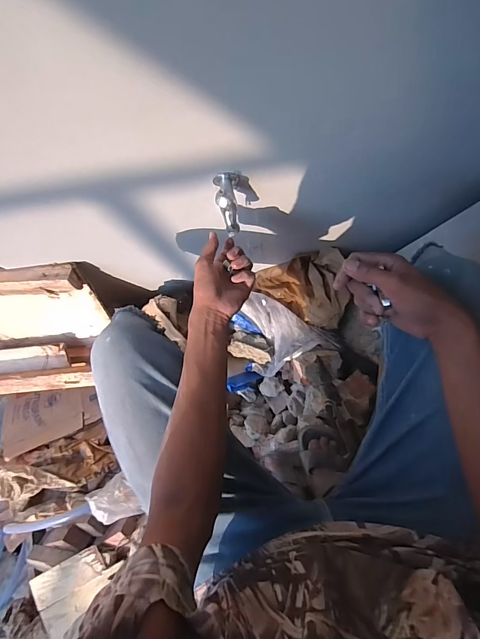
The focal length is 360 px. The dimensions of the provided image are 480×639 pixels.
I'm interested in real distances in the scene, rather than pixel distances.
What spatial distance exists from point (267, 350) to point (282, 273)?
0.200 metres

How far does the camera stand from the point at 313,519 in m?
0.433

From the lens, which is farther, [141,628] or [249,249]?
[249,249]

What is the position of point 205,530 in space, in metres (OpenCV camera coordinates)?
(-0.036, 0.227, 0.385)

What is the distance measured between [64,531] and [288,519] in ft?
2.153

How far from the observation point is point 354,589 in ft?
1.138

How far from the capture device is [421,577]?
34.6 centimetres

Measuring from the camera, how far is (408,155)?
25.04 inches

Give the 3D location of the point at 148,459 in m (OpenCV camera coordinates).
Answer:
(-0.118, 0.182, 0.467)

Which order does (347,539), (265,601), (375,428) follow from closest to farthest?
(265,601), (347,539), (375,428)

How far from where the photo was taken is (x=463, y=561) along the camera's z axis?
0.410 metres

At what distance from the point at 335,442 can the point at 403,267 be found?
432mm

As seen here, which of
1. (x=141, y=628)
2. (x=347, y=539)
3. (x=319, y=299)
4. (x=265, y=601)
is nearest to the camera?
(x=141, y=628)

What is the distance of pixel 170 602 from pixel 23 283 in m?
0.701

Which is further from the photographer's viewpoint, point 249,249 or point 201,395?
point 249,249

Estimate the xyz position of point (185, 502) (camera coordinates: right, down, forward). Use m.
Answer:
(-0.056, 0.192, 0.376)

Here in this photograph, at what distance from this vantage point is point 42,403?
967 millimetres

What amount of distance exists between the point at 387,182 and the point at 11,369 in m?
1.054

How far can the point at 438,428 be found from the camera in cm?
40.6

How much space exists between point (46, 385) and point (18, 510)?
29.4 cm

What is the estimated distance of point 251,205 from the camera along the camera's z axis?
2.001 feet

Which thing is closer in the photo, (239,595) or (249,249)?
(239,595)

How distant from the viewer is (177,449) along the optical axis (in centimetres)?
41.1
